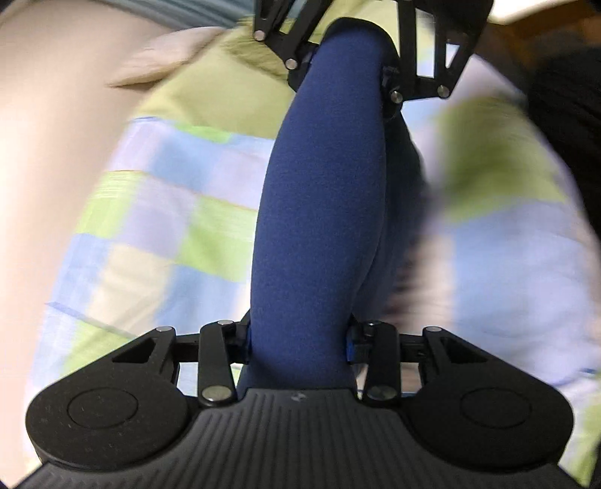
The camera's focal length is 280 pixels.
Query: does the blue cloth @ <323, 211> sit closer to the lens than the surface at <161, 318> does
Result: yes
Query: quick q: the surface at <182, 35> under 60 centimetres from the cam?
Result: no
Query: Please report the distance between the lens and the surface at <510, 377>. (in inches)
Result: 2.2 inches
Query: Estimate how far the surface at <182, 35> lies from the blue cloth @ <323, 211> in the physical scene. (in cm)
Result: 136.4 centimetres
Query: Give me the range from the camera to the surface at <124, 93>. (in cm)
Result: 88.6 centimetres
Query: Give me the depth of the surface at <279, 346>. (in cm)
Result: 11.0 centimetres
